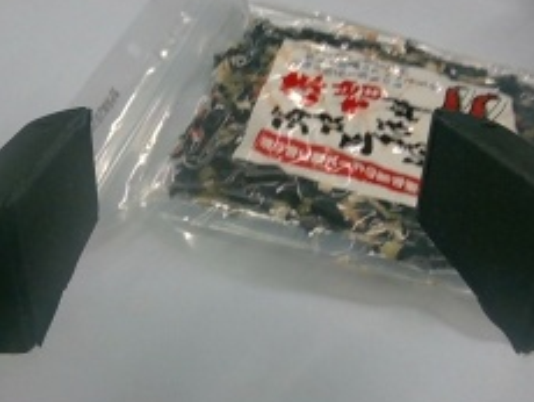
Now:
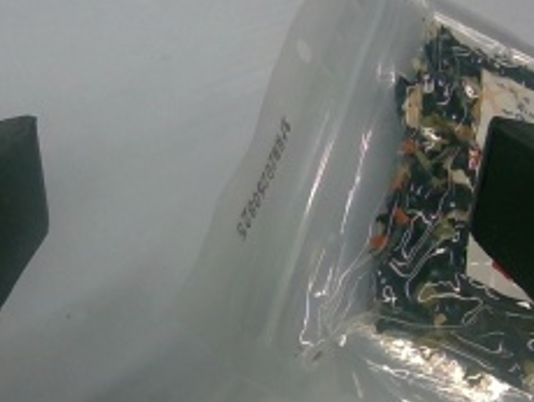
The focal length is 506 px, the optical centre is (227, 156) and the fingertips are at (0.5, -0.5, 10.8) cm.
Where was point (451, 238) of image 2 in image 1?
[231, 141]
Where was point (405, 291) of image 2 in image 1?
[187, 171]
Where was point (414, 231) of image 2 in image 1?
[203, 140]
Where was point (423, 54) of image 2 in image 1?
[240, 38]
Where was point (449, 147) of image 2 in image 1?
[241, 89]
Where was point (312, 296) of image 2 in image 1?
[129, 184]
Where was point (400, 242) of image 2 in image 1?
[193, 148]
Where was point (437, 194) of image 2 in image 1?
[224, 116]
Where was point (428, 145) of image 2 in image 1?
[227, 90]
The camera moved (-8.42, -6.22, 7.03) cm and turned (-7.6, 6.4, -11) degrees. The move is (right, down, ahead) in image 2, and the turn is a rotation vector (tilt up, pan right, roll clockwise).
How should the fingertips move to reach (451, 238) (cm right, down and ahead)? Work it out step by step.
In image 1: (231, 141)
Lens distortion: small
Corrected for the turn = (231, 141) rotated by (7.6, -6.4, 11) degrees = (184, 69)
Parallax in x = 184 - 451 = -267 px
Pixels from centre = 184 - 227 = -43 px
Depth = (focal length × move right - pixels from centre × move ahead) / parallax = (506 × (-8.42) - (-43) × 7.03) / (-267) = (-4260.52 - (-302.29)) / (-267) = -3958.23 / (-267) = 14.8 cm
Right of the camera = (x - centre x) × depth / focal length = (451 - 227) × 14.8 / 506 = 6.6 cm
Down from the camera = (y - centre y) × depth / focal length = (238 - 156) × 14.8 / 506 = 2.4 cm
Offset = (right, down, depth) - fingertips = (6.6, 2.4, 14.8) - (0.5, -0.5, 10.8) = (6.1, 2.9, 4.0) cm
Between the fingers? no
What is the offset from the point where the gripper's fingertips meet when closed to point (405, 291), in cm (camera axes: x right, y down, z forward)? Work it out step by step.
In image 1: (187, 171)
Lens distortion: small
Corrected for the turn = (187, 171) rotated by (7.6, -6.4, 11) degrees = (134, 90)
Parallax in x = 134 - 405 = -271 px
Pixels from centre = 134 - 227 = -93 px
Depth = (focal length × move right - pixels from centre × move ahead) / parallax = (506 × (-8.42) - (-93) × 7.03) / (-271) = (-4260.52 - (-653.79)) / (-271) = -3606.73 / (-271) = 13.3 cm
Right of the camera = (x - centre x) × depth / focal length = (405 - 227) × 13.3 / 506 = 4.7 cm
Down from the camera = (y - centre y) × depth / focal length = (291 - 156) × 13.3 / 506 = 3.5 cm
Offset = (right, down, depth) - fingertips = (4.7, 3.5, 13.3) - (0.5, -0.5, 10.8) = (4.2, 4.0, 2.5) cm
Between the fingers? no
